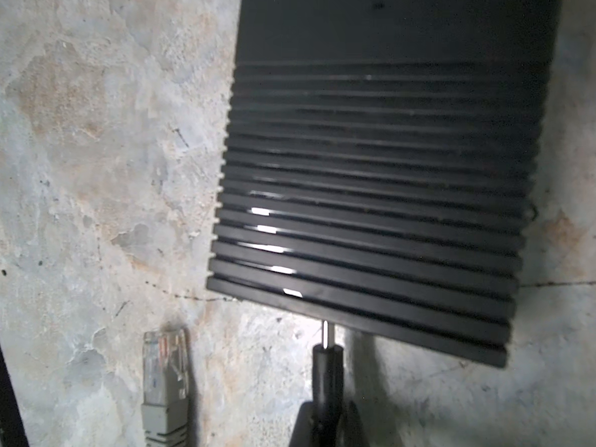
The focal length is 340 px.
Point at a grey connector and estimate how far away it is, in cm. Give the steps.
Position in the image: (164, 346)
Endpoints: (144, 430), (187, 430)
Size in pixels = 187 − 144 = 43 px
Real size ≈ 1.3 cm
Distance from the camera = focal length × real size ÷ size in pixels = 340 × 1.3 ÷ 43 = 10.3 cm
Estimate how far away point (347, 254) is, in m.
0.071
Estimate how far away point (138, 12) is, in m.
0.124
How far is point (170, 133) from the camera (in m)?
0.120
